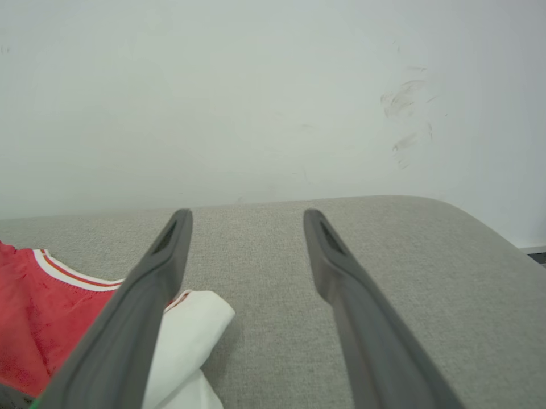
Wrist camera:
estimated depth of the garment at [8, 295] (meters) = 0.211
the point at [416, 152] camera range (meters) = 0.613
true distance the white wall at [223, 102] to the point at [273, 175] (meters) = 0.182
depth of the white wall at [223, 102] (meters) = 0.522
distance camera to the point at [253, 320] (meters) = 0.230
